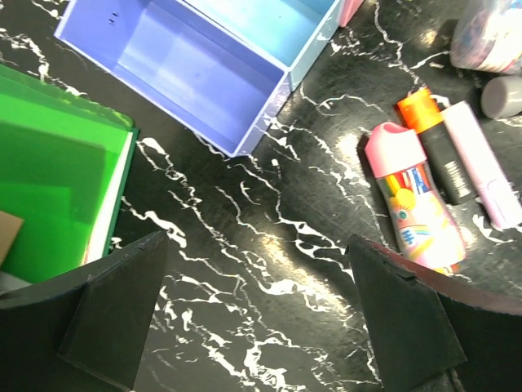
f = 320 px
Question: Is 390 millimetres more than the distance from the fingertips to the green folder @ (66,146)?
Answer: yes

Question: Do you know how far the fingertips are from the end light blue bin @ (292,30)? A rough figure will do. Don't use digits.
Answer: two hundred twenty-four millimetres

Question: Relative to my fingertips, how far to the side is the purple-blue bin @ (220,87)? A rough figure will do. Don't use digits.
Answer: thirty-nine millimetres to the left

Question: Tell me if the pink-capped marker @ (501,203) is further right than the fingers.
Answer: yes

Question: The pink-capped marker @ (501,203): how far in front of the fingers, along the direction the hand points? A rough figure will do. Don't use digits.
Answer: ninety millimetres

